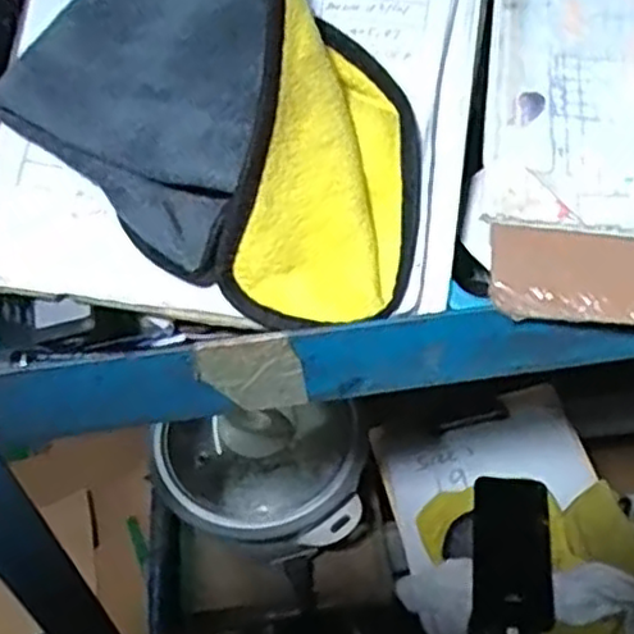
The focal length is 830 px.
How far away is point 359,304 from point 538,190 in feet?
0.316

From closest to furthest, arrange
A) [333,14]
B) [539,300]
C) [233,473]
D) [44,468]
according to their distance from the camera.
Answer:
1. [539,300]
2. [333,14]
3. [233,473]
4. [44,468]

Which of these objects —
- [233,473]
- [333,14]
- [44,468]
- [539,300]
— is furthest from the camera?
[44,468]

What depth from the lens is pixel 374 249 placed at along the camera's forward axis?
376 millimetres

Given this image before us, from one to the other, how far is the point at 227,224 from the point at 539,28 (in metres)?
0.184

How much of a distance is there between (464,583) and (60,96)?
0.660 metres

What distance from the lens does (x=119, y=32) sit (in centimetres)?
38.0

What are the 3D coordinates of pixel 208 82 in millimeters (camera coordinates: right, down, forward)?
(-47, -102, 367)

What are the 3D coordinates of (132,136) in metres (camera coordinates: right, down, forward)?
(-0.080, -0.078, 0.367)

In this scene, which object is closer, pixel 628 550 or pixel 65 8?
pixel 65 8

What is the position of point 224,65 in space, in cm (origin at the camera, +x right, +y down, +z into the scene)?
(-4.0, -10.9, 36.7)

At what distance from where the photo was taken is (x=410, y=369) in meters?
0.385

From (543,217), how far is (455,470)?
24.29 inches

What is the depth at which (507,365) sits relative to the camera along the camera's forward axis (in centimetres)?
38.9

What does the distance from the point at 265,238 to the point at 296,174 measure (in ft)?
0.100

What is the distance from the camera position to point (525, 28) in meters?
0.403

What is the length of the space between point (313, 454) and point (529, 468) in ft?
0.865

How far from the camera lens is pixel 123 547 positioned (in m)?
1.693

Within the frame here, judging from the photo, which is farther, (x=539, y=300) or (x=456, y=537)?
(x=456, y=537)

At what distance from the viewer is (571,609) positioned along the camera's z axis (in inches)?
32.35

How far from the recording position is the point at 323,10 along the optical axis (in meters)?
0.411

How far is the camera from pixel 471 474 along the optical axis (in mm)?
948

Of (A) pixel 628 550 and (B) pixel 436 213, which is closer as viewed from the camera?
(B) pixel 436 213
